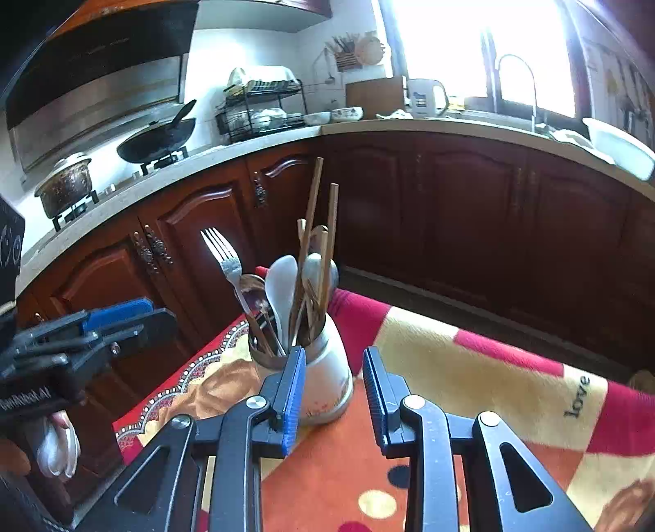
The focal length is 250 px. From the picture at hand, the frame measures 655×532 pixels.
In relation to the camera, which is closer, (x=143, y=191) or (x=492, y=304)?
(x=143, y=191)

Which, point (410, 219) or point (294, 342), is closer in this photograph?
point (294, 342)

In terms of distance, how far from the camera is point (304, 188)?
0.997m

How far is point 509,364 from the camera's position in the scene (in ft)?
0.767

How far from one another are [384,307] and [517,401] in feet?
0.719

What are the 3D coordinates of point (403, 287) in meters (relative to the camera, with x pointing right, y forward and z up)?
(0.360, 1.195, 0.015)

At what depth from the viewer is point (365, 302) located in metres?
0.355

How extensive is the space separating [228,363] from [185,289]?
468 mm

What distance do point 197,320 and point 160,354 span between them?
0.600ft

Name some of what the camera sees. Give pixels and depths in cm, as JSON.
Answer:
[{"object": "colourful blanket", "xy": [471, 381], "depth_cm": 25.3}, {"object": "white ceramic holder", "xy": [328, 385], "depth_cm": 24.0}, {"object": "wok", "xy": [158, 139], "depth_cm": 58.2}, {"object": "fork", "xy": [225, 258], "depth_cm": 22.6}]

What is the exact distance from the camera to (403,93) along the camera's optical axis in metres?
1.018

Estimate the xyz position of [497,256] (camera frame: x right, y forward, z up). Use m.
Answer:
(0.618, 0.777, 0.128)

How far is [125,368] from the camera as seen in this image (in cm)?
58.5

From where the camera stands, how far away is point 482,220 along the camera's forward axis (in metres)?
0.747

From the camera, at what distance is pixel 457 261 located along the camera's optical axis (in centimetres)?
91.2

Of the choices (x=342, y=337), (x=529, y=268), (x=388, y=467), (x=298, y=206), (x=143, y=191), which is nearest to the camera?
(x=388, y=467)

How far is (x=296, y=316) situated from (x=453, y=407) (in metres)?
0.214

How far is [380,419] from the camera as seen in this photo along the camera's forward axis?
0.075m
